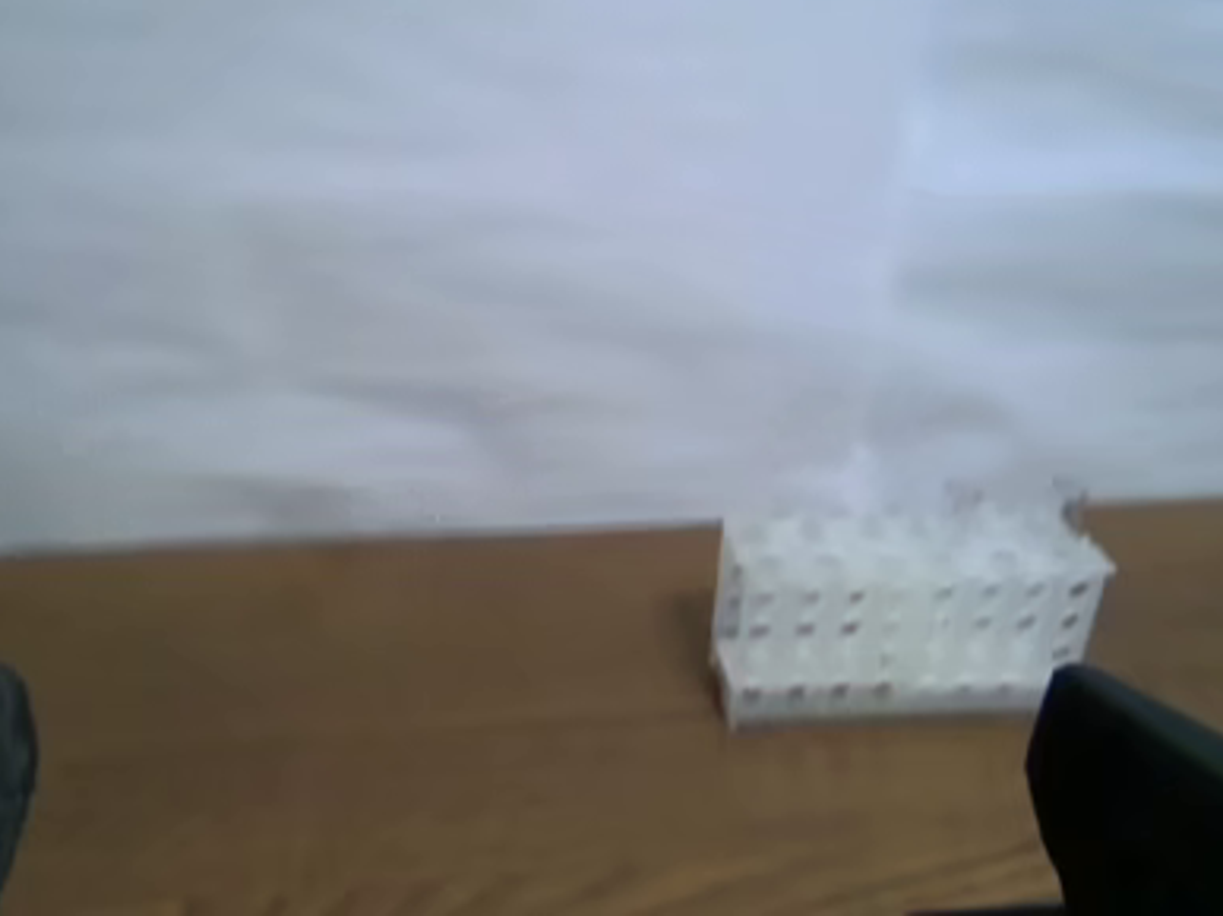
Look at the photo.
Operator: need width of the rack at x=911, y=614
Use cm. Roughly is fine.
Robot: It measures about 10 centimetres.
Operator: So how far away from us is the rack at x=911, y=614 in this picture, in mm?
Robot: Somewhere near 492 millimetres.
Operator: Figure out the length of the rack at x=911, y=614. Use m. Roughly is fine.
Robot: It comes to about 0.19 metres.
